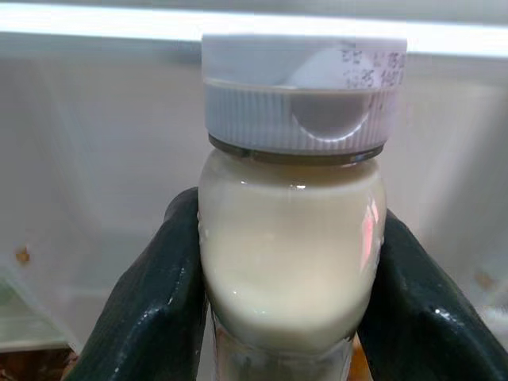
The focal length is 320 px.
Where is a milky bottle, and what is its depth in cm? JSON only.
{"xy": [309, 253], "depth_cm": 5.9}
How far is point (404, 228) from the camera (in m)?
0.072
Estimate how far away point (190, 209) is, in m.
0.075
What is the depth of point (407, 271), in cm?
6.1
